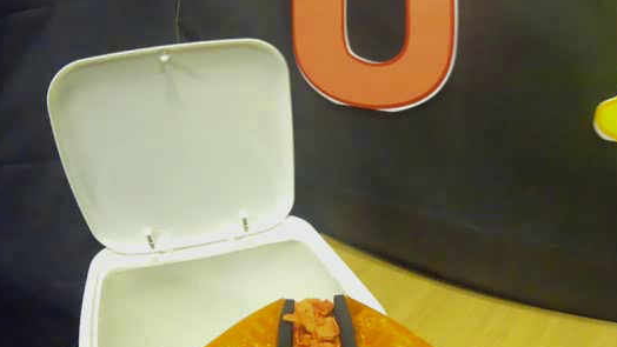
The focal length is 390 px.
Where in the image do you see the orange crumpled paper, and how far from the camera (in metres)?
(314, 340), 0.113 metres

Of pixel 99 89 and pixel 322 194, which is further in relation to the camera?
pixel 322 194

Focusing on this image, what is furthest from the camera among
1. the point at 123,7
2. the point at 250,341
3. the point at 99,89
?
the point at 123,7

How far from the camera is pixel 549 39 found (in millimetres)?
315

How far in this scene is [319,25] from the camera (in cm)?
51.6

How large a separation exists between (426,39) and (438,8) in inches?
1.85

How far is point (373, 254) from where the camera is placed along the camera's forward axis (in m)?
0.656

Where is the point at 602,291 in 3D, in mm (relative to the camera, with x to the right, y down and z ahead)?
(399, 201, 378)

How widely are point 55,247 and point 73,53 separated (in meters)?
0.611

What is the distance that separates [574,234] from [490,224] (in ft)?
0.389

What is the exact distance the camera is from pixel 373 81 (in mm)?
495

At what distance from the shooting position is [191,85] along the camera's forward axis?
0.269 meters

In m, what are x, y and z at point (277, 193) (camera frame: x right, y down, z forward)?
(-0.029, 0.021, 0.349)

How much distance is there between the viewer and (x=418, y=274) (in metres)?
0.624

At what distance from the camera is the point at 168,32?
668 millimetres

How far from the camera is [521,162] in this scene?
397mm

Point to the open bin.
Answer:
[150,314]

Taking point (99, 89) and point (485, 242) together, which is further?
point (485, 242)

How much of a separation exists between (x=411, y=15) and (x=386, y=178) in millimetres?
262
